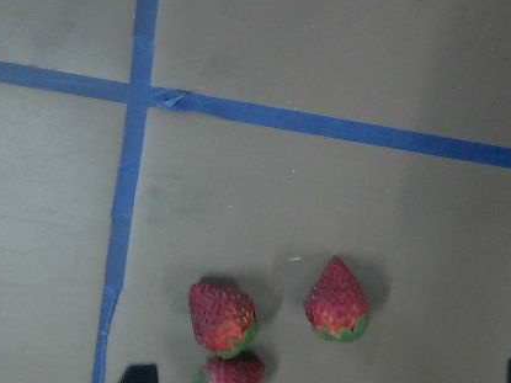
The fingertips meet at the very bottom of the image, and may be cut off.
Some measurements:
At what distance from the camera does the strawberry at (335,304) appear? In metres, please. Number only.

0.270

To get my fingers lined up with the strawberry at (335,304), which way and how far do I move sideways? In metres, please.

right: 0.010

